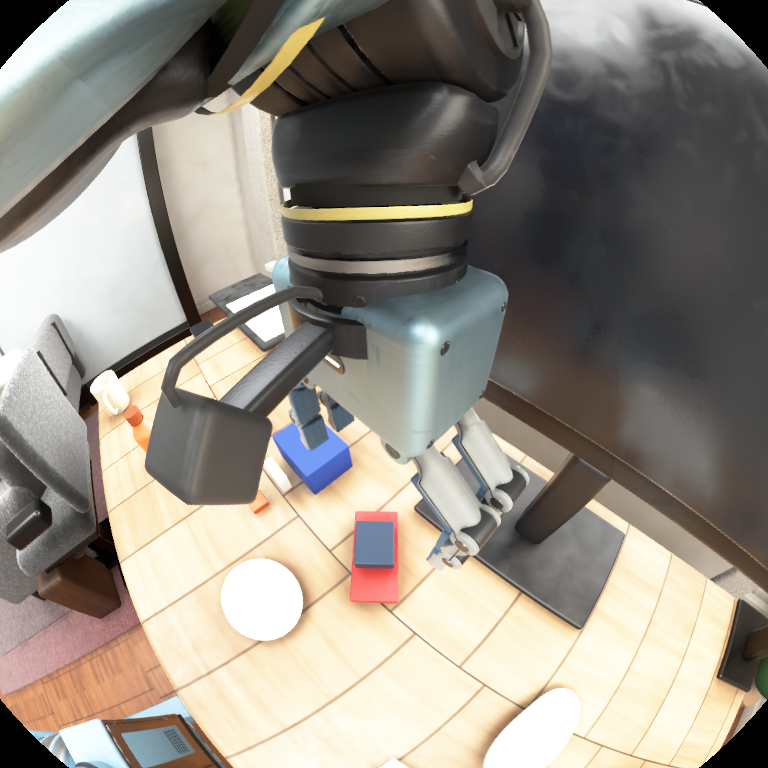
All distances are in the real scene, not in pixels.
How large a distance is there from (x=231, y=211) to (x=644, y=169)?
10.142 feet

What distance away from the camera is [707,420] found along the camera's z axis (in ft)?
0.379

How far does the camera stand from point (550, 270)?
0.169 metres

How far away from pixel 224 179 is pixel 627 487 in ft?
10.409

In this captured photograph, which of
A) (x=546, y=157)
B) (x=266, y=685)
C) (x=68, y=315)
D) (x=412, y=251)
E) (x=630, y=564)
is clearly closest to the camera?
(x=412, y=251)

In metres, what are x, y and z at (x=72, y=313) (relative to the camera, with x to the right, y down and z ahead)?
(-2.320, -0.525, 1.313)

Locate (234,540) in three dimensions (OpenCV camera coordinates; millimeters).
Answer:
(-227, 237, 372)

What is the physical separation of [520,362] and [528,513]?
0.729 feet

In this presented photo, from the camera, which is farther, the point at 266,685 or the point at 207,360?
the point at 207,360

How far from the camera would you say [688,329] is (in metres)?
0.111

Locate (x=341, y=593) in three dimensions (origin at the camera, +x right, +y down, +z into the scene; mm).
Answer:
(-56, 276, 325)

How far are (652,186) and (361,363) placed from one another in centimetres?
18.3

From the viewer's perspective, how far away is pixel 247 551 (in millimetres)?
361

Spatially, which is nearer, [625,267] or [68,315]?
[625,267]

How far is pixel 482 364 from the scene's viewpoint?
105 mm

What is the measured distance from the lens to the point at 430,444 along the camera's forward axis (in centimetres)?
10.4

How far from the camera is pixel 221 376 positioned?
0.652 meters

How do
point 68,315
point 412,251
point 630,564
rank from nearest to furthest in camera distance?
point 412,251 → point 630,564 → point 68,315

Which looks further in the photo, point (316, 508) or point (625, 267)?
point (316, 508)

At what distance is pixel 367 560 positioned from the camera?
0.320 metres

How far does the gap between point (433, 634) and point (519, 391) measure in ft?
1.033

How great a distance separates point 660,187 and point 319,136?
0.173 m

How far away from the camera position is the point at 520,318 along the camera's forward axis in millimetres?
207
